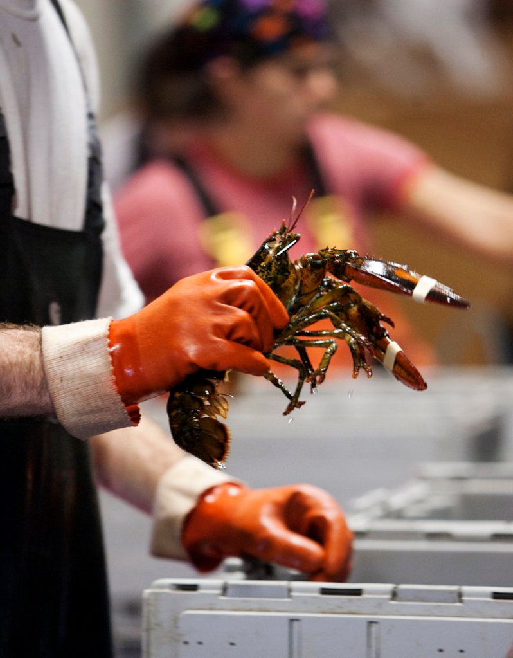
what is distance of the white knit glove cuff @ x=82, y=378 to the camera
1.34 m

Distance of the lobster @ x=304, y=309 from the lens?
1.43 m

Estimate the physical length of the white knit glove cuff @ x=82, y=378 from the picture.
0.10 m

